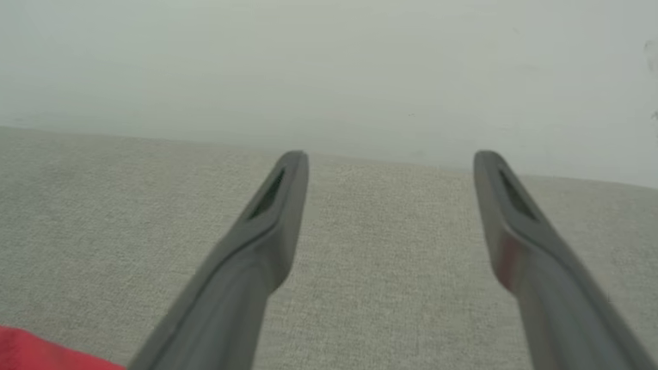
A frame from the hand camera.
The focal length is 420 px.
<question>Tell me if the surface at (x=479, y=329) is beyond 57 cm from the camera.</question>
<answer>no</answer>
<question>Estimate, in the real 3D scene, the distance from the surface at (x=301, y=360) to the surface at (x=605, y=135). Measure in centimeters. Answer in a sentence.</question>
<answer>The 3D distance between the surface at (x=301, y=360) and the surface at (x=605, y=135) comes to 55.0 cm.</answer>
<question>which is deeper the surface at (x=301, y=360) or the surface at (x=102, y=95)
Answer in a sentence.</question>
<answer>For the surface at (x=301, y=360) versus the surface at (x=102, y=95), the deeper object is the surface at (x=102, y=95).</answer>
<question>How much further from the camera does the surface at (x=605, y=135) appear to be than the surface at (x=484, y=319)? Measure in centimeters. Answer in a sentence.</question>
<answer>Relative to the surface at (x=484, y=319), the surface at (x=605, y=135) is further back by 28.6 cm.</answer>
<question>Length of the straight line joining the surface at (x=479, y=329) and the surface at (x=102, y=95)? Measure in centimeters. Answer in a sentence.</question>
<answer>The straight-line distance between the surface at (x=479, y=329) and the surface at (x=102, y=95) is 72.4 cm.</answer>
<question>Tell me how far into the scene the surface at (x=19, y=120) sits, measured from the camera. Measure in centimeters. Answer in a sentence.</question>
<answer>In camera coordinates, the surface at (x=19, y=120) has a depth of 84.0 cm.</answer>
